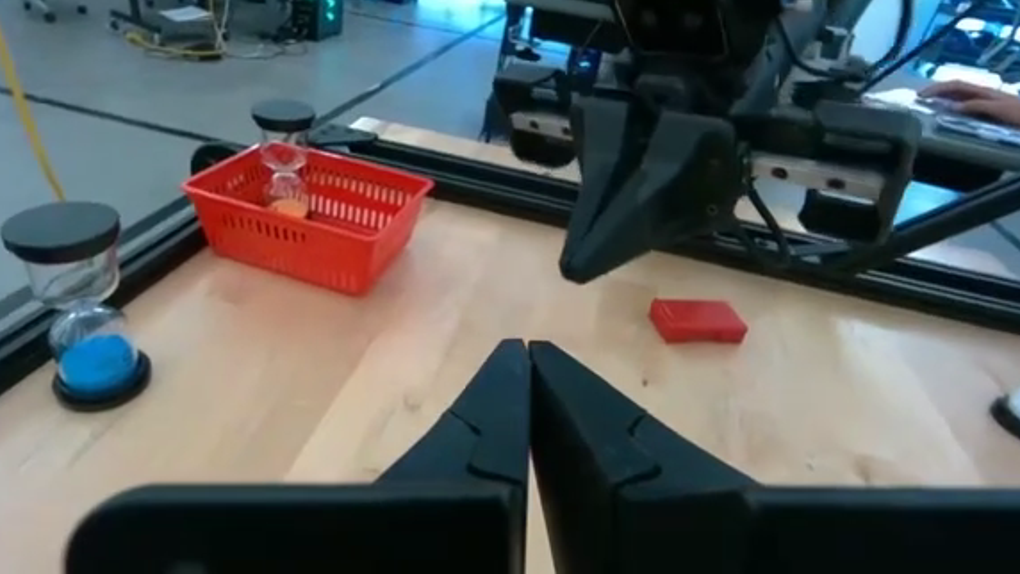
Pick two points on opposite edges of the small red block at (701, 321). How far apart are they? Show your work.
Physical size: about 6.6 cm
Edge pixels: (653, 321), (742, 321)
Size in pixels = 742 - 653 = 89 px
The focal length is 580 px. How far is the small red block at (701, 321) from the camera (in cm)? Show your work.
Distance from the camera = focal length * physical size / size in pixels = 580 * 6.6 / 89 = 43.0 cm
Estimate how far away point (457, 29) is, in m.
4.61
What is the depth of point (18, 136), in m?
2.35
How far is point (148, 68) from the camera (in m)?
3.25
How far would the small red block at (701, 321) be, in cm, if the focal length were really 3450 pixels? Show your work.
Distance from the camera = focal length * physical size / size in pixels = 3450 * 6.6 / 89 = 255.8 cm
